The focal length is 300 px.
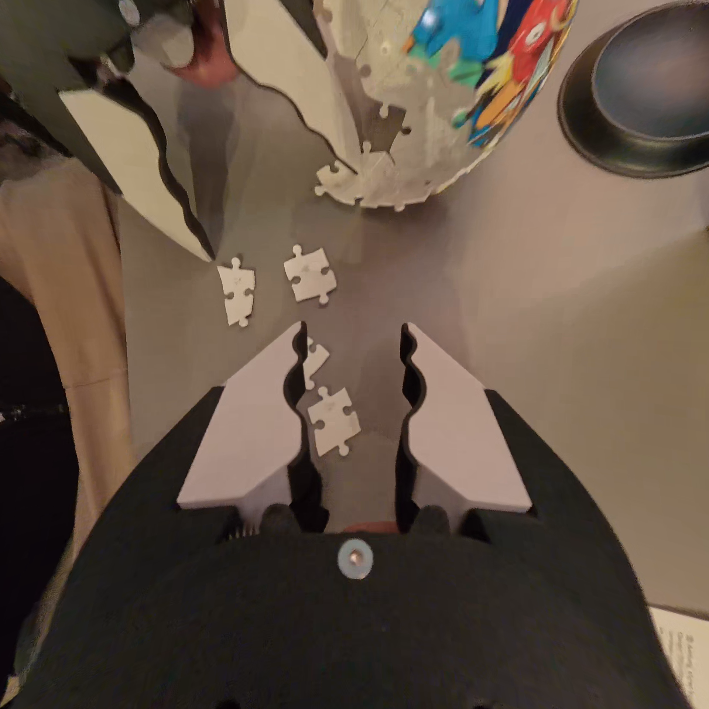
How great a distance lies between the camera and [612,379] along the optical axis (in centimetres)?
14.6

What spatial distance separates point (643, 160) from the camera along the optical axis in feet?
0.483

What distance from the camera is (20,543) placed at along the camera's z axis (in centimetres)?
19.0

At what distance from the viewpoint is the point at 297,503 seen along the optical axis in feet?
0.554

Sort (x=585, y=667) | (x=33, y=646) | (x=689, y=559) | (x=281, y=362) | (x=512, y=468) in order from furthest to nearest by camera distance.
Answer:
(x=33, y=646), (x=689, y=559), (x=281, y=362), (x=512, y=468), (x=585, y=667)

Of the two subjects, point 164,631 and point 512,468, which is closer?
point 164,631

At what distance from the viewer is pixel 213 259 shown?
0.200 m

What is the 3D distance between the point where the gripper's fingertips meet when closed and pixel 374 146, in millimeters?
112

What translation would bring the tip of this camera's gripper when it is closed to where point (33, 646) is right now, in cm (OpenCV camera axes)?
(-22.8, 22.2, 5.9)

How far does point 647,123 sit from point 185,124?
282 millimetres

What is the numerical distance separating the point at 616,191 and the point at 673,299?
0.061 m

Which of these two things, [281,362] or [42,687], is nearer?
[42,687]

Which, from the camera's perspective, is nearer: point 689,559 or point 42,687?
point 42,687

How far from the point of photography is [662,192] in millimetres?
149

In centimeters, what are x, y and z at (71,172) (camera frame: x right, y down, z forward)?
(-23.7, -15.3, 25.0)

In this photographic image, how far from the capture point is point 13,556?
18.8 cm

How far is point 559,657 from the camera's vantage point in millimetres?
40

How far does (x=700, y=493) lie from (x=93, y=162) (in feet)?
1.029

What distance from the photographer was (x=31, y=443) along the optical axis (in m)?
0.196

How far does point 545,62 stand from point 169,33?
0.152m

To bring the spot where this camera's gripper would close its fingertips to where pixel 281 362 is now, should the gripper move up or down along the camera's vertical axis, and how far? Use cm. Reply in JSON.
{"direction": "down", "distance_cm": 1.8}

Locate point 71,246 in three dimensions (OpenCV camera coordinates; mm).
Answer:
(-227, -86, 239)

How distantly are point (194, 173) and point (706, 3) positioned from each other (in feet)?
0.965

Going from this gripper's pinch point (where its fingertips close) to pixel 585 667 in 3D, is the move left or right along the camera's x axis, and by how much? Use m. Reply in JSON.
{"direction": "right", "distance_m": 0.030}

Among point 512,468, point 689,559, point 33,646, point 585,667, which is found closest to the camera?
point 585,667

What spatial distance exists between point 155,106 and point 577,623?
1.138 feet

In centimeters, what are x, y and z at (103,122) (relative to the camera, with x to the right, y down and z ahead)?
(-10.7, -9.9, 12.7)
